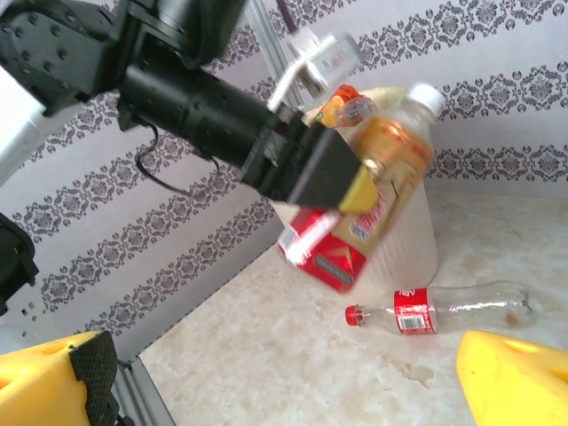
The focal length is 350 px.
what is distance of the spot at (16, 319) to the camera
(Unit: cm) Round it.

Around 35 cm.

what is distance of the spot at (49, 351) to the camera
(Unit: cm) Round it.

Around 8 cm.

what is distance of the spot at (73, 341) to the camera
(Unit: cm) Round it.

Around 8 cm.

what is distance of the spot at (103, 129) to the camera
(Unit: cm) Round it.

Around 72 cm.

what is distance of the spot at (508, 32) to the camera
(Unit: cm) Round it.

Around 53 cm.

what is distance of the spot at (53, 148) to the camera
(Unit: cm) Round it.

Around 68 cm.

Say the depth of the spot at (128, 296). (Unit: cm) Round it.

Around 79 cm.

